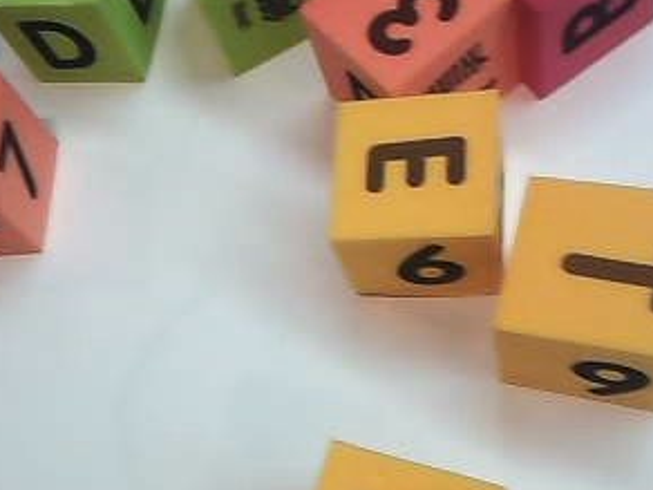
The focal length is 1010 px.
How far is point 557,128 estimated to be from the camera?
1.226ft

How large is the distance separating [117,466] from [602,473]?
0.533 feet

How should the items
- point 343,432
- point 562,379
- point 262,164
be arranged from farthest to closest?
point 262,164
point 343,432
point 562,379

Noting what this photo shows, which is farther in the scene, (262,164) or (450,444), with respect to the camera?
(262,164)

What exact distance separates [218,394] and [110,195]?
99 mm

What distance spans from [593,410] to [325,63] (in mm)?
153

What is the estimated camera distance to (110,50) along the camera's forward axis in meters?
0.405

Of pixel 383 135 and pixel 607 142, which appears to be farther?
pixel 607 142

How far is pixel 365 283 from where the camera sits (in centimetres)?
34.6

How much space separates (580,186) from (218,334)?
0.136 metres

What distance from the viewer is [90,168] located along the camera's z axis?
1.344ft

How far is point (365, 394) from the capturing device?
0.344 meters

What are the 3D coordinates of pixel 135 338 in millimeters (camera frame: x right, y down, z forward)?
(-71, 35, 371)

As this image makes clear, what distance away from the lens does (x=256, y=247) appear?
37.8 cm

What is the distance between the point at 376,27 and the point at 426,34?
1.7 cm

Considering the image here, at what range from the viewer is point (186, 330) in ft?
1.209

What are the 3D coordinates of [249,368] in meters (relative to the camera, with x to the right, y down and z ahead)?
(-0.027, 0.044, 0.357)

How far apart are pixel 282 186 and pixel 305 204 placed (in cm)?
1.2

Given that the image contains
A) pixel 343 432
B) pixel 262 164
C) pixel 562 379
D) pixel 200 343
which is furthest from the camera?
pixel 262 164

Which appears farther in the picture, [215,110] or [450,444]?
[215,110]

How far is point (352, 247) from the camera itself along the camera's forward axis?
32.1 centimetres

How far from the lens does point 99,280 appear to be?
0.386 m

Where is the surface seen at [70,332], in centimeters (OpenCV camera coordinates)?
(-9.7, 3.3, 37.8)
